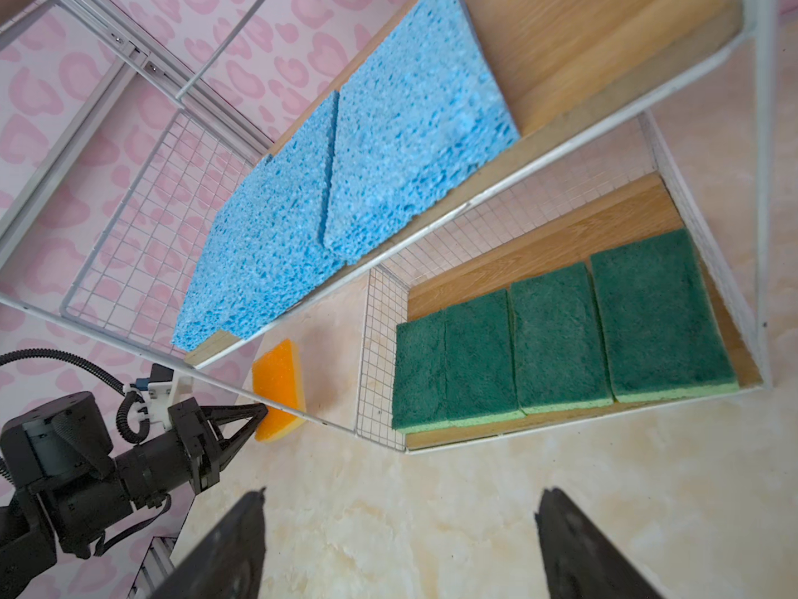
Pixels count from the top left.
Suppose someone insists the light blue sponge @ column 426, row 122 is not closer to the camera than the orange sponge @ column 277, row 371. Are they right or wrong?
1: wrong
2: right
Answer: 1
Which way must the camera pan, left or right, for the orange sponge @ column 277, row 371 to arrive at the middle of the frame?
1: left
2: right
Answer: 1
Which direction of camera yaw, right or left, would take the orange sponge @ column 277, row 371 farther from the middle of the image?
1: right
2: left
Answer: 1
If the orange sponge @ column 277, row 371 and the light blue sponge @ column 426, row 122 swapped places, would the orange sponge @ column 277, row 371 look smaller to the camera afterward?
1: yes
2: no
Answer: 2
With image rows numbered from the top starting at zero, is the row number of the orange sponge @ column 277, row 371 smaller than that of the light blue sponge @ column 426, row 122?
1: no
2: yes
Answer: 1
